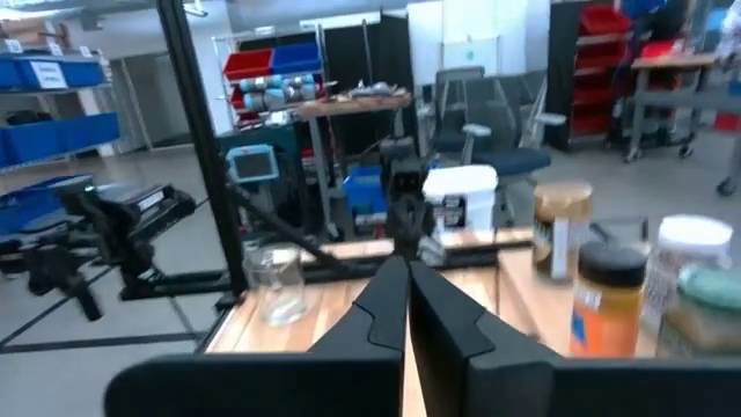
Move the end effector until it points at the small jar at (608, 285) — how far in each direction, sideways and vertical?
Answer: Right by 16.0 centimeters; down by 8.9 centimeters
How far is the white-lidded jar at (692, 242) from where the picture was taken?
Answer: 29.4 centimeters
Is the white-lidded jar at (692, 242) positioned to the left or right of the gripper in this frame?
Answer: Right
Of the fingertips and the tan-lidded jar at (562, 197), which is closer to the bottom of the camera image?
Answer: The fingertips
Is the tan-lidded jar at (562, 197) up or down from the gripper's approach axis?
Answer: Down
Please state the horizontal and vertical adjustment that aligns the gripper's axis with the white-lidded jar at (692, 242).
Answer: Right by 24.3 centimeters; down by 7.1 centimeters
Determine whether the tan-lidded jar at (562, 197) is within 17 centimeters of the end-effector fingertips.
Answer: No
